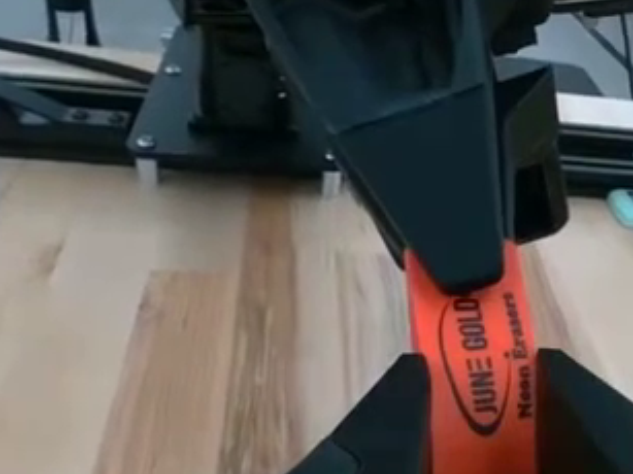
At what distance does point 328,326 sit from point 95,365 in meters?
0.103

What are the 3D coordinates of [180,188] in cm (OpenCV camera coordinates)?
(-7.8, -2.8, 40.8)

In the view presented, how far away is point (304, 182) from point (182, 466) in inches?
8.29

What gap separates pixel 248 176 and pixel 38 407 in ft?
0.625

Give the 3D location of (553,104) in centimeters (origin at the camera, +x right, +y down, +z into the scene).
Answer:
(6.2, -3.5, 17.1)

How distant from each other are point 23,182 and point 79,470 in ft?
0.677

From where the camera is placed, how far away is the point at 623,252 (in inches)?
15.30

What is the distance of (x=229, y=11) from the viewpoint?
1.215 feet

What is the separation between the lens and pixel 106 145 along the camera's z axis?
415mm

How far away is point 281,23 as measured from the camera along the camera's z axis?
141 mm

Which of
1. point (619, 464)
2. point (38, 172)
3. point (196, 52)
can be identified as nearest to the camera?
point (619, 464)

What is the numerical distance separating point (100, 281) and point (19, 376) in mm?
65

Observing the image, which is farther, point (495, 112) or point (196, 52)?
point (196, 52)

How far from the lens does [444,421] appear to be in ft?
0.351

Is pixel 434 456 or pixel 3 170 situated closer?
pixel 434 456

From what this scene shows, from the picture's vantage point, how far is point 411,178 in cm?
12.2

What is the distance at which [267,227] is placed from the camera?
38.2 centimetres

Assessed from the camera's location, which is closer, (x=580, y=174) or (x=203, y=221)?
(x=203, y=221)

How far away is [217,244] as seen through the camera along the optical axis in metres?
0.366

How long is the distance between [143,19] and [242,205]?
2530 mm

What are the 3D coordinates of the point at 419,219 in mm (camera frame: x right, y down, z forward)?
(18, -3, 118)

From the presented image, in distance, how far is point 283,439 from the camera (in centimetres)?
26.3

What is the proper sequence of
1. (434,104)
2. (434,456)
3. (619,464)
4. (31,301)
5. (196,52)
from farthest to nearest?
(196,52)
(31,301)
(434,104)
(434,456)
(619,464)
